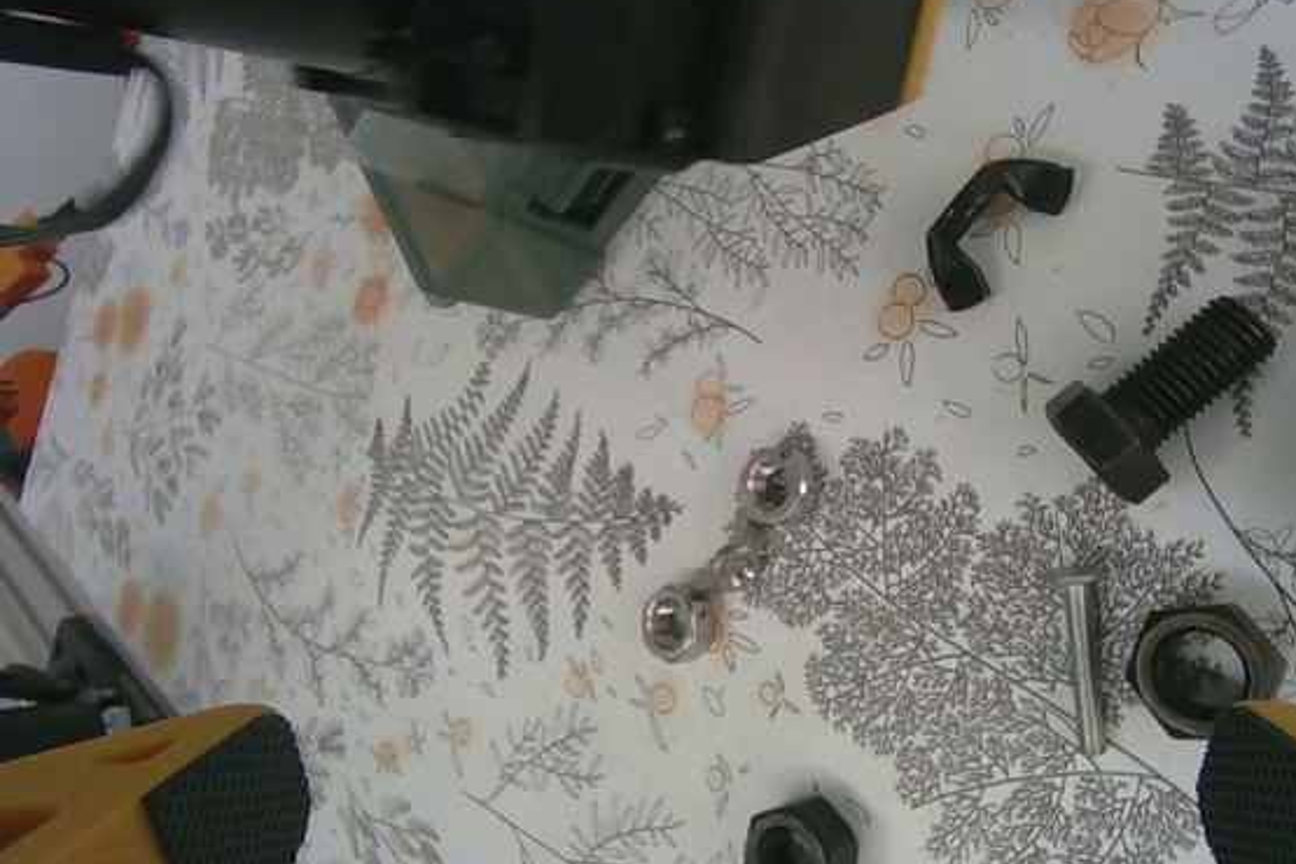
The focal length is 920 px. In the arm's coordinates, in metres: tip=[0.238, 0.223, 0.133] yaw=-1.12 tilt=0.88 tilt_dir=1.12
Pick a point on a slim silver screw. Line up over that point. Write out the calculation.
Slim silver screw: pixel (1082, 610)
Where the gripper would land: (1098, 672)
Error right in the image ≈ -0.002 m
Error up in the image ≈ 0.012 m
Image right, in the arm's axes = (cos(yaw), sin(yaw)) = (cos(-1.12), sin(-1.12)) = (0.436, -0.900)
Image up, in the arm's axes = (-sin(yaw), cos(yaw)) = (0.900, 0.436)
Move = error right × image right + error up × image up = -0.002 × (0.436, -0.900) + 0.012 × (0.900, 0.436) = (0.010, 0.007) m
Target = tip + move = (0.238, 0.223) + (0.010, 0.007) = (0.248, 0.230) m
Length of the move = √(0.010² + 0.007²) = 0.012 m
Lined up to begin with (within 0.02 m)? 0.012 < 0.02, so yes
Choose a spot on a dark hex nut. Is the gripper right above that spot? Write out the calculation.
Dark hex nut: pixel (802, 844)
Where the gripper would land: (1098, 672)
Error right in the image ≈ -0.074 m
Error up in the image ≈ -0.044 m
Image right, in the arm's axes = (cos(yaw), sin(yaw)) = (cos(-1.12), sin(-1.12)) = (0.436, -0.900)
Image up, in the arm's axes = (-sin(yaw), cos(yaw)) = (0.900, 0.436)
Move = error right × image right + error up × image up = -0.074 × (0.436, -0.900) + (-0.044) × (0.900, 0.436) = (-0.072, 0.047) m
Target = tip + move = (0.238, 0.223) + (-0.072, 0.047) = (0.166, 0.270) m
Length of the move = √((-0.072)² + 0.047²) = 0.086 m
Lined up (within 0.02 m)? 0.086 ≥ 0.02, so no
